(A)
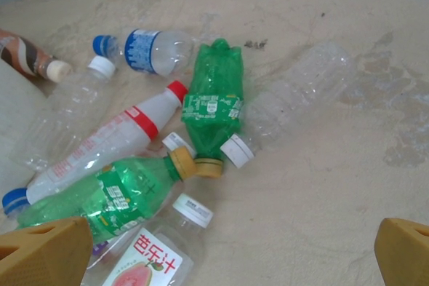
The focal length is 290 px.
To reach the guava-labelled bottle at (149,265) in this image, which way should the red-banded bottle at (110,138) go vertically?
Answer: down
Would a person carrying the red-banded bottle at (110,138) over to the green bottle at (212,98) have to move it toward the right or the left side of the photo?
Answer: right
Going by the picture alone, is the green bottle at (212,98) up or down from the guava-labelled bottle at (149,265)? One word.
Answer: up
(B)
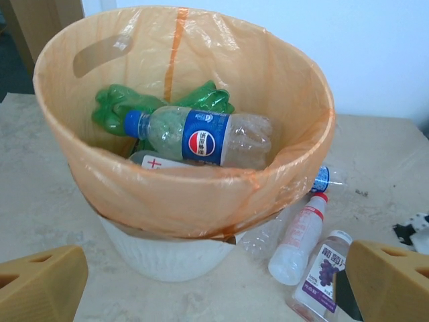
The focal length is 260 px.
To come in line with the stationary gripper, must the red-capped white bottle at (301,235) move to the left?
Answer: yes
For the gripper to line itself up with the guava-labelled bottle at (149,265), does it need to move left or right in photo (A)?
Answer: left
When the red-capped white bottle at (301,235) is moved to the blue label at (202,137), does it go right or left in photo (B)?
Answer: left
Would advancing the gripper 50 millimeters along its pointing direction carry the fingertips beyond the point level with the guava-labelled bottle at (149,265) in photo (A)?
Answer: no
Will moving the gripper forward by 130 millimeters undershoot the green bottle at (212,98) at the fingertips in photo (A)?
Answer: yes
